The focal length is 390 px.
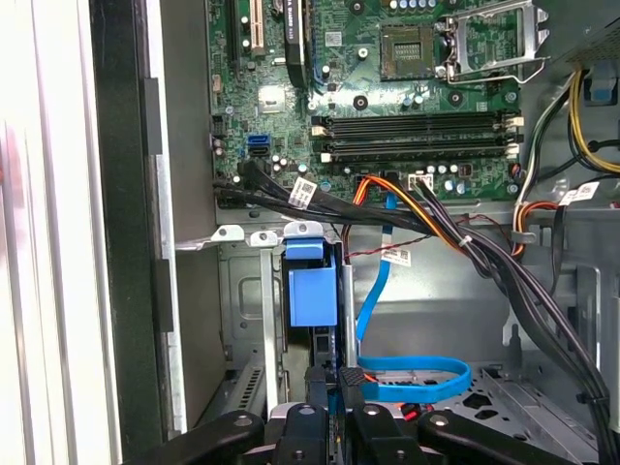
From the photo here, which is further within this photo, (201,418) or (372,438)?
(201,418)

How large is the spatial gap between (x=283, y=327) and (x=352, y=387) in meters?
0.05

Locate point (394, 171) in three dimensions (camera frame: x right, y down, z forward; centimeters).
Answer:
(6.7, -5.0, 29.6)

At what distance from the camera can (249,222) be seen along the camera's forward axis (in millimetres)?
325

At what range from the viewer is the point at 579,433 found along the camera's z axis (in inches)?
9.36

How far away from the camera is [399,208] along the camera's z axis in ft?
0.89

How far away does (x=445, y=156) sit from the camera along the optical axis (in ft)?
0.98

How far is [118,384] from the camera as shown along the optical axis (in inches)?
6.37

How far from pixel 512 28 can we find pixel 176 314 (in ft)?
1.05

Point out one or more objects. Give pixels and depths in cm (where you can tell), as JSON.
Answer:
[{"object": "looped blue flat cable", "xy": [418, 392]}, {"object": "motherboard", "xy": [387, 97], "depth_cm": 30.5}, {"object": "disk", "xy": [312, 291], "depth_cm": 17.3}]

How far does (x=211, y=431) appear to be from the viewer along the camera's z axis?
10.3 centimetres

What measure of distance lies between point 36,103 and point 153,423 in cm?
31.5

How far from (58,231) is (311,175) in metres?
0.23

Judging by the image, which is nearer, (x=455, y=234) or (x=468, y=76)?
(x=455, y=234)

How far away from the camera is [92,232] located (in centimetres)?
33.9

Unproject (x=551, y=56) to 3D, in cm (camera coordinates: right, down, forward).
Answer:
(17.3, -12.8, 26.9)

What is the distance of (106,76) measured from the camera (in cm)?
15.5

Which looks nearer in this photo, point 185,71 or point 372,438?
point 372,438
